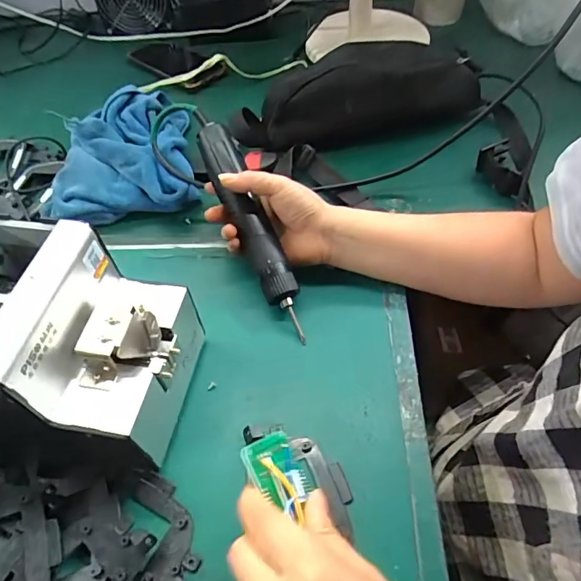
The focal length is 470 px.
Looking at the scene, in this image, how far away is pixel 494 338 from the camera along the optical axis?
0.92 meters

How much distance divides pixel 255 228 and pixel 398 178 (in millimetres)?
200

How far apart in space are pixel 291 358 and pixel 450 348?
601 millimetres

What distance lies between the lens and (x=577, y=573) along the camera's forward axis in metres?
0.30

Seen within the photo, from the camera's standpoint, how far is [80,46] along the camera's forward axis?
78.1 cm

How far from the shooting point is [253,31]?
75.6cm

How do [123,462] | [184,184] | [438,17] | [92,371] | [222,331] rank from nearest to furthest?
1. [92,371]
2. [123,462]
3. [222,331]
4. [184,184]
5. [438,17]

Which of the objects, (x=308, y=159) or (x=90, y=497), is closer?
(x=90, y=497)

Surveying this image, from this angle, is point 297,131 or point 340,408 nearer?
point 340,408

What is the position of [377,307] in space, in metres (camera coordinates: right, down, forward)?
(0.083, 0.016, 0.448)

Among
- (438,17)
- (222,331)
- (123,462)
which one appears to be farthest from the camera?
(438,17)

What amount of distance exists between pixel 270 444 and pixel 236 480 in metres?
0.08

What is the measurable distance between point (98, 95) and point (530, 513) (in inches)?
31.22

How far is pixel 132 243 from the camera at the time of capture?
52.0 cm

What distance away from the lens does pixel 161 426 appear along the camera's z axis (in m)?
0.38

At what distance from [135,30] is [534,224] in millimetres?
758

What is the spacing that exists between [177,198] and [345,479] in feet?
1.11

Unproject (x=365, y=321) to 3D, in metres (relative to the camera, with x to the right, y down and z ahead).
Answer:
(0.071, 0.029, 0.440)

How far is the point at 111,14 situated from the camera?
80.5 centimetres

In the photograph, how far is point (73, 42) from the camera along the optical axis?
0.79 metres

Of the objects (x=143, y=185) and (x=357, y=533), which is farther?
(x=143, y=185)

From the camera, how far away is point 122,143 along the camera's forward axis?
54.5 cm

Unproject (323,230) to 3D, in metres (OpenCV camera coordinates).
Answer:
(0.031, -0.056, 0.434)
